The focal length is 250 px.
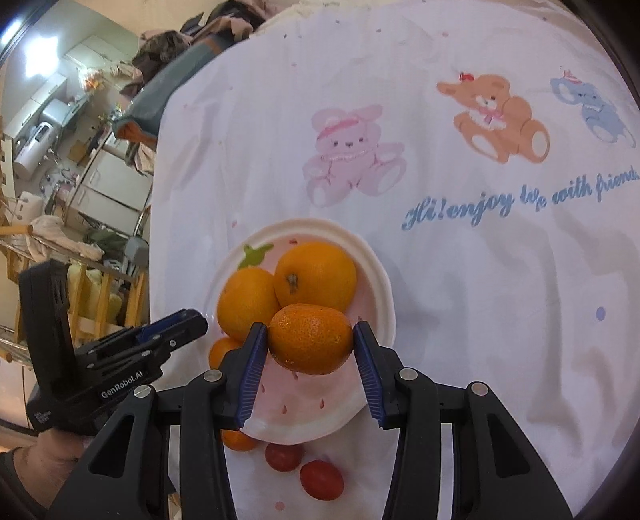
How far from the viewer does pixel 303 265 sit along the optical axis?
6.60 inches

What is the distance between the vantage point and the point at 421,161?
0.185 meters

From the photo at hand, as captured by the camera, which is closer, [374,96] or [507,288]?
[507,288]

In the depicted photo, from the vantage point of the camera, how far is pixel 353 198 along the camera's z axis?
217mm

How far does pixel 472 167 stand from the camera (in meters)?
0.157

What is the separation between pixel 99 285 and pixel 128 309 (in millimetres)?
459

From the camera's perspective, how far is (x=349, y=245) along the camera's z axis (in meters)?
0.189

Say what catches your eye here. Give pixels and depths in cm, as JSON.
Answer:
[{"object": "small mandarin", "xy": [310, 338], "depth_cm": 10.0}]

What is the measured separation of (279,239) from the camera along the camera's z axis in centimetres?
23.7

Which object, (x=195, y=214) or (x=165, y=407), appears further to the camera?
(x=195, y=214)

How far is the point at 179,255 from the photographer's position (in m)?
0.307

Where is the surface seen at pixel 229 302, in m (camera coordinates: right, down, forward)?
(-0.065, 0.029, 0.191)

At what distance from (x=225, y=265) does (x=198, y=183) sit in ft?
0.599

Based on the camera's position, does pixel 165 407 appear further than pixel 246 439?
No

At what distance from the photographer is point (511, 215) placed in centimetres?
13.3

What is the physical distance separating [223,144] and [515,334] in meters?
0.449

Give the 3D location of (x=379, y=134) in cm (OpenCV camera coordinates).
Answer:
(7.2, -13.6, 22.1)

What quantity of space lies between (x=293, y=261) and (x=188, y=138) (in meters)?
0.362
